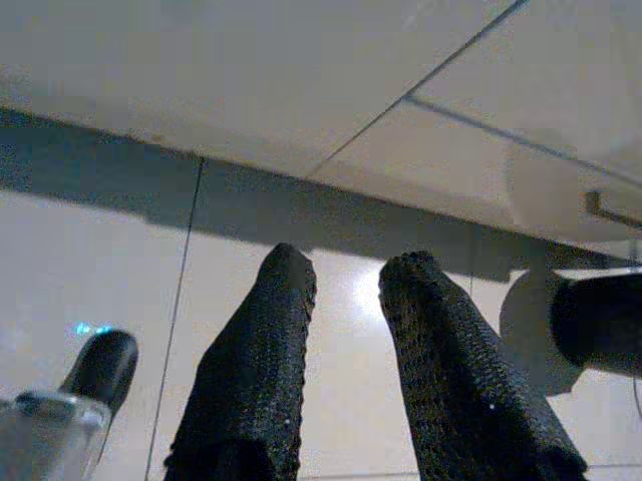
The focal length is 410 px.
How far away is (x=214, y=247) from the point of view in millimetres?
646

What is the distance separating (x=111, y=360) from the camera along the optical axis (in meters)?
0.540

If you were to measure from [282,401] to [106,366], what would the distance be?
1.865ft

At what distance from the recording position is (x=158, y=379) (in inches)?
23.33

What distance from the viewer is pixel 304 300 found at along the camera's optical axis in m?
0.081

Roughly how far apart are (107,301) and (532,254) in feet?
2.814

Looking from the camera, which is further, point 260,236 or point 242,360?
point 260,236

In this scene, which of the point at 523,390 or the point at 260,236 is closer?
the point at 523,390

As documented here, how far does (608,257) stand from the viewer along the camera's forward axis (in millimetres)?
976

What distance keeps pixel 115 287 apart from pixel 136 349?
96 millimetres

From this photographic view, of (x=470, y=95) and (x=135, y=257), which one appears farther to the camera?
(x=135, y=257)

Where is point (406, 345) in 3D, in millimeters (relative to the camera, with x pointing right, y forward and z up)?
(18, 85, -23)

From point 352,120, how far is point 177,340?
16.27 inches

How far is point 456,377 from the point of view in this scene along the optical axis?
0.063 meters

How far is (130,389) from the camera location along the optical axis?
578 millimetres

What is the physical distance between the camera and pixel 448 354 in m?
0.066

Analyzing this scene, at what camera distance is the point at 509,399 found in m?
0.058

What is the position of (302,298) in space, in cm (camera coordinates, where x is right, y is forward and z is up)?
(-0.3, 8.0, -1.2)

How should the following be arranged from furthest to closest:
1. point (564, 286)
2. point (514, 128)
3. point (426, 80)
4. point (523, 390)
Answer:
point (564, 286) > point (514, 128) > point (426, 80) > point (523, 390)

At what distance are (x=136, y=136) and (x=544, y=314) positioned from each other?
35.58 inches

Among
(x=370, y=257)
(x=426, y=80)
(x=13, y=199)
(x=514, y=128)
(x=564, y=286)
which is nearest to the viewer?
(x=426, y=80)

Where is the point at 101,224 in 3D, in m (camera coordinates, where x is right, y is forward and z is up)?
(-0.321, 0.590, 0.015)

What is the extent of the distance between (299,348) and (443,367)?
0.95 inches
